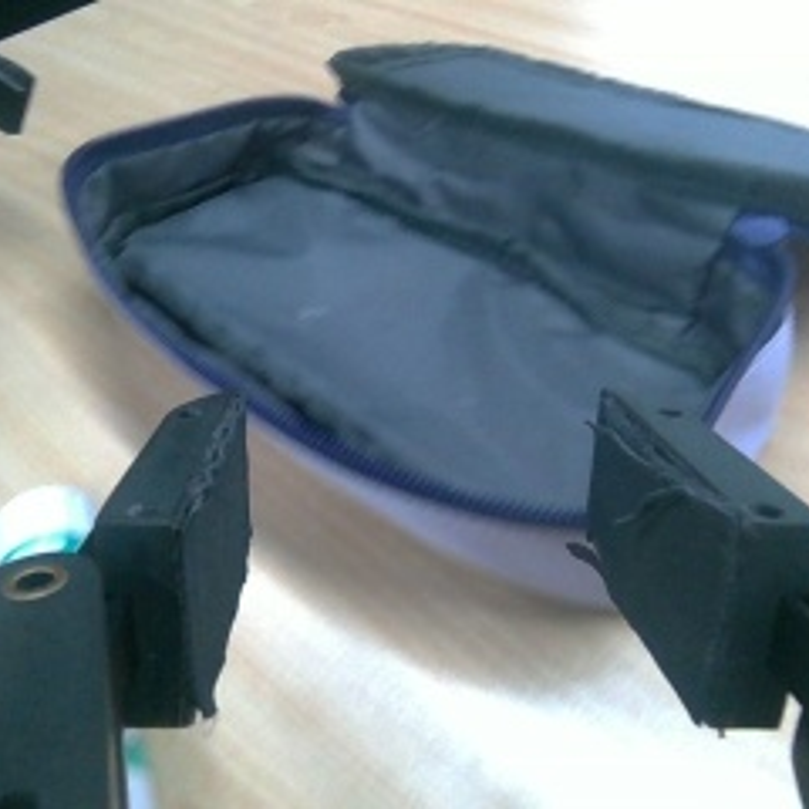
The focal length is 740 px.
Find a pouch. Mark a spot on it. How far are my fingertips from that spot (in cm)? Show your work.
Where the fingertips would meet: at (417, 446), depth ≈ 11.2 cm
Pouch: at (446, 251), depth ≈ 25.1 cm
Ahead = object depth − fingertip depth = 25.1 − 11.2 = 13.9 cm
Right of the fingertips ≈ 2.1 cm
Down from the fingertips ≈ -5.9 cm
Straight-line distance = √(ahead² + right² + down²) = √(13.9² + 2.1² + (-5.9)²) = 15.2 cm
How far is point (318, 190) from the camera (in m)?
0.281
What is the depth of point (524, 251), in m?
0.241
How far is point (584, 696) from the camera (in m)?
0.156
